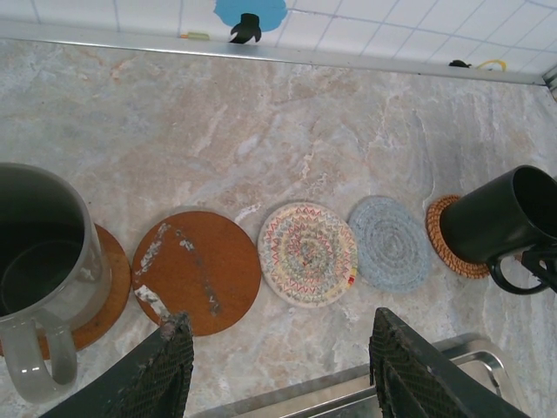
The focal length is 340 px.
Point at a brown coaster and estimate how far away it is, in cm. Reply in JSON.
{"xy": [196, 266], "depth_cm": 29.5}
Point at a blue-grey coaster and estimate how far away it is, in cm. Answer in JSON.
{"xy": [392, 239], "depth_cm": 37.6}
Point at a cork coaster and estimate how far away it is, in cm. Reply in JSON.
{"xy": [96, 328], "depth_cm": 25.5}
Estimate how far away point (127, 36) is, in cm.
39.4
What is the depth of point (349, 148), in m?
0.416
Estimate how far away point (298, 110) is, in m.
0.415
